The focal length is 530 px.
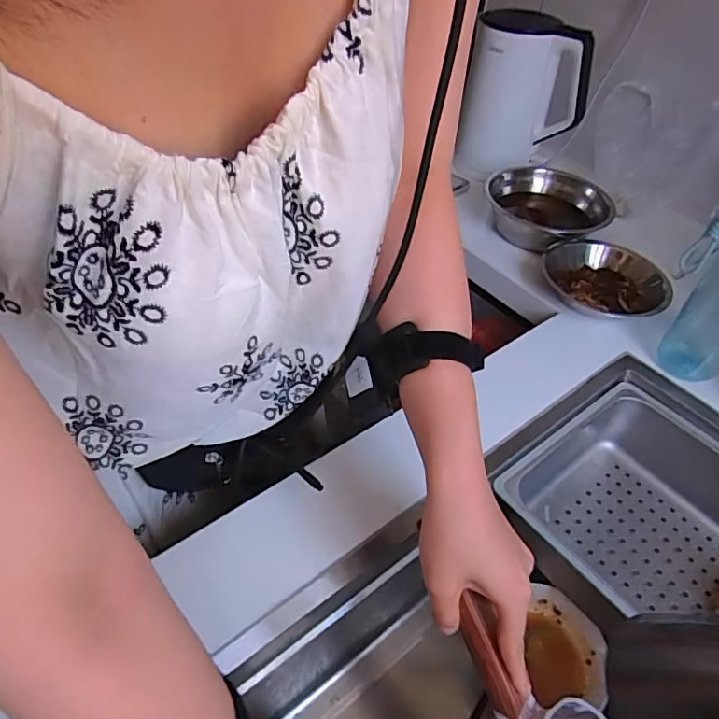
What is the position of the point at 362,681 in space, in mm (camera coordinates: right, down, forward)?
(4, 356, 585)

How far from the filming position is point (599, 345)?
68.9 cm

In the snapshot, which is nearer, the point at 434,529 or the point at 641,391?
the point at 434,529

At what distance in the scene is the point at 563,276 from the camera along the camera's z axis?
0.74 metres

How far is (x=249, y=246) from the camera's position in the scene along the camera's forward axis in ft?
0.88

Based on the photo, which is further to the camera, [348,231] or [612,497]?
[612,497]

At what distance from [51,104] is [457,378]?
0.28 meters

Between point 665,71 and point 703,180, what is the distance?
0.646ft

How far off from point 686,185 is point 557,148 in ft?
0.77

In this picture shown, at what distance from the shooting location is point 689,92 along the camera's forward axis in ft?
2.75

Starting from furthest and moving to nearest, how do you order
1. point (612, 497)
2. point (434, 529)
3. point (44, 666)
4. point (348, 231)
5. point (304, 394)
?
point (612, 497)
point (304, 394)
point (434, 529)
point (348, 231)
point (44, 666)

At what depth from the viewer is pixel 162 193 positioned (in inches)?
8.68

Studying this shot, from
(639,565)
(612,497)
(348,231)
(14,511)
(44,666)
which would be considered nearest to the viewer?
(14,511)

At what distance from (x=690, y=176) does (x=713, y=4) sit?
0.797 ft

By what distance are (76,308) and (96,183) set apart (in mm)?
72

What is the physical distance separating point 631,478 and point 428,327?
44.3 centimetres

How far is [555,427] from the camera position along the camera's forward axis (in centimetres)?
60.6

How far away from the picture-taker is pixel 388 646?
61.0 cm

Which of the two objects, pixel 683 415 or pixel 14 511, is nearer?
pixel 14 511

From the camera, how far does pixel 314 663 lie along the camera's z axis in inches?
20.74

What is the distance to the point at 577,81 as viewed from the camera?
81.8 cm

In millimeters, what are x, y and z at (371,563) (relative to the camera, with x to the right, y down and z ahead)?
(11, 190, 491)

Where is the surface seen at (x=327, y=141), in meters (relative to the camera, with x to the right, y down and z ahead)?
(-0.016, -0.109, 0.265)
